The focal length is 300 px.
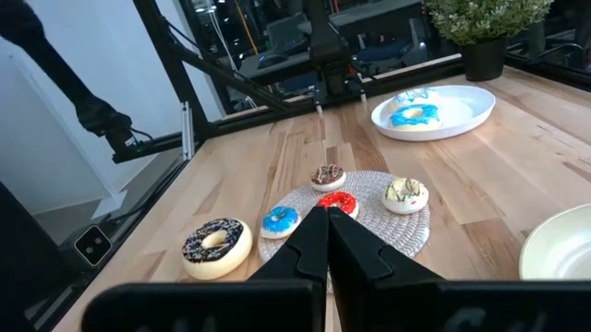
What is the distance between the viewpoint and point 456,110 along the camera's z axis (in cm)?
50.2

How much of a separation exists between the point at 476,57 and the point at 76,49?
2.962m

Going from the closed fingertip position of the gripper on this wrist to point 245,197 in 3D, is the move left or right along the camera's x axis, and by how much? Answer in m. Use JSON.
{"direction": "left", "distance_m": 0.096}

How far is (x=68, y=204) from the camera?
2.716 metres

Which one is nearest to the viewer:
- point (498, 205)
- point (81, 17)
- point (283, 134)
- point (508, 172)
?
point (498, 205)

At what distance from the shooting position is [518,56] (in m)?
0.610

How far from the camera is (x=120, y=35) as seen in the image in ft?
9.084

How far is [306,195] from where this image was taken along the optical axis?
1.325 ft

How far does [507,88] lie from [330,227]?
1.977 feet

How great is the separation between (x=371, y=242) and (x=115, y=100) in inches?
125.80

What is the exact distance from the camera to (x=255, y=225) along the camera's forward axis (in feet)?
1.281

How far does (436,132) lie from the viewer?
44.0cm

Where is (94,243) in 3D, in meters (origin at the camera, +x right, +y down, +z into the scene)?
(-0.286, 0.106, 0.411)

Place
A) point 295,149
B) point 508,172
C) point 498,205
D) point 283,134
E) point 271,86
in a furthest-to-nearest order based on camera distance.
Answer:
point 271,86
point 283,134
point 295,149
point 508,172
point 498,205

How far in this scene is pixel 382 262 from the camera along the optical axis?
6.5 centimetres

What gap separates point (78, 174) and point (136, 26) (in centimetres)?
151.7

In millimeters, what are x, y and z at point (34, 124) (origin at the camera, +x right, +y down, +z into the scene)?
(-2116, -337, 2357)

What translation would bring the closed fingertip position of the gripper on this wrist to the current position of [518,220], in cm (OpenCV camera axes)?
(18.7, 3.0, 16.1)

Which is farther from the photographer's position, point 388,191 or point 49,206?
point 49,206

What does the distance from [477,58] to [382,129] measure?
0.886 feet

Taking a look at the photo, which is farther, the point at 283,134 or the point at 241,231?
the point at 283,134

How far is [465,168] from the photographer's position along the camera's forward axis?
367mm

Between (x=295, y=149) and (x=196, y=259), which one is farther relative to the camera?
(x=295, y=149)

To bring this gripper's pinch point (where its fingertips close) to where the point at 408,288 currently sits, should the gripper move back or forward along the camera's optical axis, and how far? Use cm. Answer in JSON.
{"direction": "back", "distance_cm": 6.5}

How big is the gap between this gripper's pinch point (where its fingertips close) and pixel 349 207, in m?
0.221

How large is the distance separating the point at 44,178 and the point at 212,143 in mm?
2716

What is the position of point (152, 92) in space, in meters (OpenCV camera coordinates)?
(-1.507, -0.761, 3.036)
